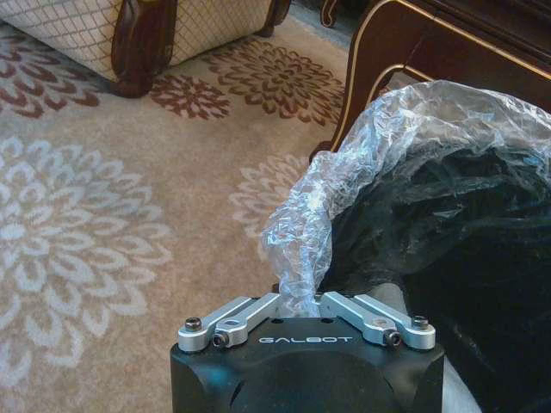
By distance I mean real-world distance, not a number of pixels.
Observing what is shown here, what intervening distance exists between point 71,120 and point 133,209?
0.278m

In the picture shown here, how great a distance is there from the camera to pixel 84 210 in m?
0.579

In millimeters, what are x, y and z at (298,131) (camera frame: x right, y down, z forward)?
(62, -235, 1002)

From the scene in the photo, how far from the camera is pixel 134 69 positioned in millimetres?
766

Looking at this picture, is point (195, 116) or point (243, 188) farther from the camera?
point (195, 116)

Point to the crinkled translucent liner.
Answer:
[302, 249]

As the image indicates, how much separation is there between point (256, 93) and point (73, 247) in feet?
2.425

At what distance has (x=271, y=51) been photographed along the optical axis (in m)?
1.366

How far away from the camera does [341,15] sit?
201.0 centimetres

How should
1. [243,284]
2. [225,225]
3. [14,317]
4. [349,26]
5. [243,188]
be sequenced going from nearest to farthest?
[14,317], [243,284], [225,225], [243,188], [349,26]

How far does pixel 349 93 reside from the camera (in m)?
0.751

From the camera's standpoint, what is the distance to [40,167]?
0.608 meters

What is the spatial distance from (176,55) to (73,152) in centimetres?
42.1

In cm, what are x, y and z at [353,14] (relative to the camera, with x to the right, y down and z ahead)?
(48.0, -124.3, 213.1)

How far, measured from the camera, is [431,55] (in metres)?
0.645

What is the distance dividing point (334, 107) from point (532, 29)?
0.678 meters

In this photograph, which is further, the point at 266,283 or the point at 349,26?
the point at 349,26

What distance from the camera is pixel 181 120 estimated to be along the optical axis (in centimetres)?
84.6
